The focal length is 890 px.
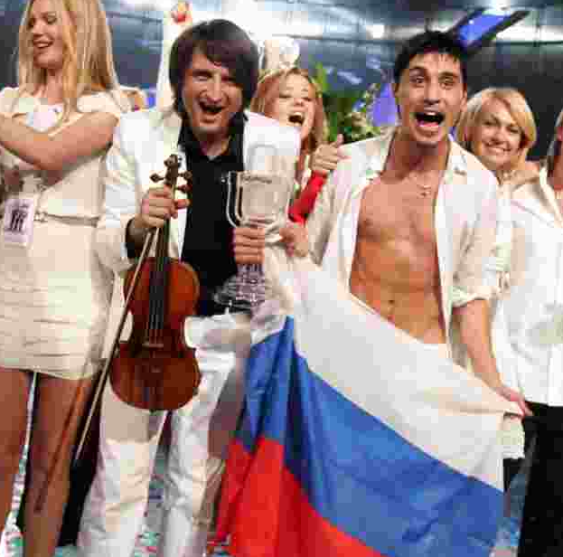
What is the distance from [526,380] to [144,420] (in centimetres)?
157

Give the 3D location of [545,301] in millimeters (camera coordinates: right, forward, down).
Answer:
(1027, 3469, 90)

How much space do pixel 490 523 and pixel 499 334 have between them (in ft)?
2.71

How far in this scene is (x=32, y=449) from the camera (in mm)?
2881

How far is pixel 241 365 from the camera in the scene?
2.83 meters

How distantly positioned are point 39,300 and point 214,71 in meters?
0.89

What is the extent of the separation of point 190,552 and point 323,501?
51 cm

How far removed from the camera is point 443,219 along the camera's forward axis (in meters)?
2.83

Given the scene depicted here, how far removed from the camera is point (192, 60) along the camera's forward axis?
2707 millimetres

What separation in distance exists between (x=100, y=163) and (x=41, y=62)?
14.5 inches

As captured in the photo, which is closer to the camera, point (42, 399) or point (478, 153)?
point (42, 399)

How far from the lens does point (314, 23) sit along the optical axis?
10240mm

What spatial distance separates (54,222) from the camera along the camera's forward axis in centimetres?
280

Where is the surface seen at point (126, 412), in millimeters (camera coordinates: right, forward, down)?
(-464, 2647, 402)

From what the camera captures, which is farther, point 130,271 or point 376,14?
point 376,14

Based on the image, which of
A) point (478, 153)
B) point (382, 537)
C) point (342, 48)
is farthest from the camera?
point (342, 48)

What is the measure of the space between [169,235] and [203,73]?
0.52m

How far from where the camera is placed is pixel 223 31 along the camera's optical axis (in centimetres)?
268

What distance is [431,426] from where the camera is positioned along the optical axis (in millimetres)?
2637

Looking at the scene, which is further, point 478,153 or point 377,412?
point 478,153

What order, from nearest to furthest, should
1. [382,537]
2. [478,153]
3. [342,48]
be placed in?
[382,537] < [478,153] < [342,48]

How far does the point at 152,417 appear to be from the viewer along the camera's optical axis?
2.69 metres

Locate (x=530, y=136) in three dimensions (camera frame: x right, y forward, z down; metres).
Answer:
(1.06, 3.77, -0.60)
